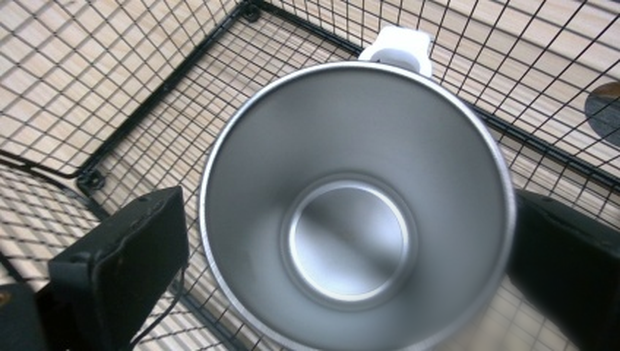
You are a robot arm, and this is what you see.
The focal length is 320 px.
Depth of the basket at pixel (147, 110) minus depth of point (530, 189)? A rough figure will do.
The basket at pixel (147, 110) is farther by 0.05 m.
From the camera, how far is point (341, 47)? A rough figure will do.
Somewhere near 0.24 m.
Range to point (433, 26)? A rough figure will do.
Point (433, 26) sits about 0.24 m away.
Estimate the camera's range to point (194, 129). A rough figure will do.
It's roughly 0.23 m from the lens.
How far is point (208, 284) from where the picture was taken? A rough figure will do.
I'd say 0.19 m.
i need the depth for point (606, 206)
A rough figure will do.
About 0.18 m.
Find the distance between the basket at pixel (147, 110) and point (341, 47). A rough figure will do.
Roughly 0.15 m.
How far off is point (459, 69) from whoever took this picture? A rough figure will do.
Maybe 0.22 m.
